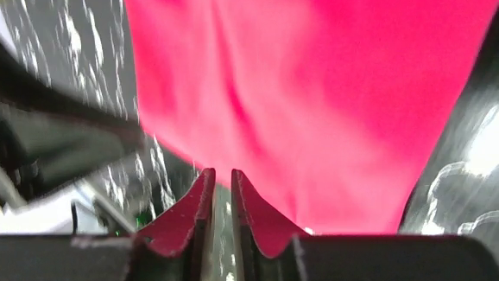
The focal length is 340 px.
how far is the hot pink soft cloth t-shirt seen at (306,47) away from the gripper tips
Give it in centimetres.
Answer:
7.5 cm
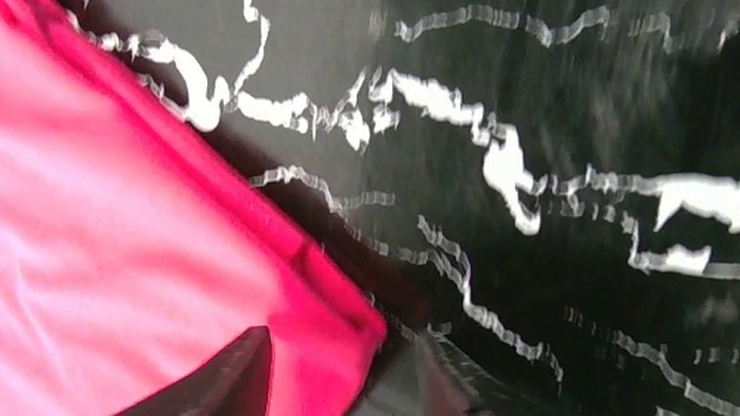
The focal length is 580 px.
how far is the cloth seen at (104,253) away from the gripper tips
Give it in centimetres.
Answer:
9.5 cm
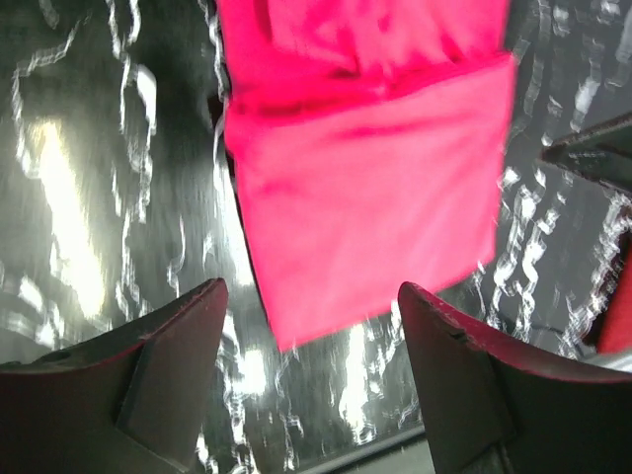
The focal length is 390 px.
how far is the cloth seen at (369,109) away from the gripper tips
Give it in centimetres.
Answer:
14.6 cm
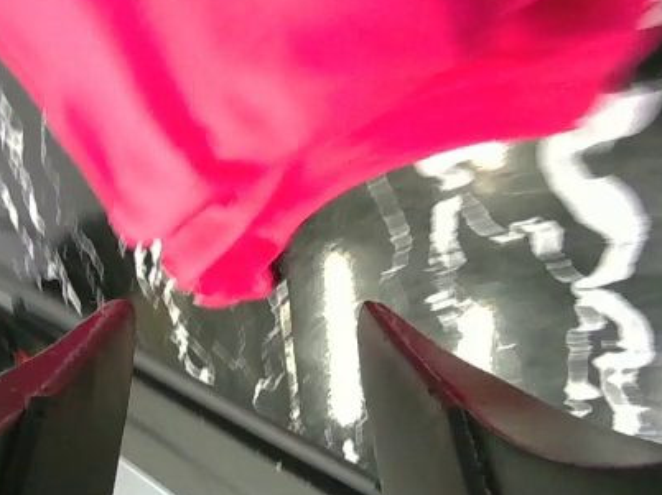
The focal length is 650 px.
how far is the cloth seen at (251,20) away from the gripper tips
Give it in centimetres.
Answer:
8.7 cm
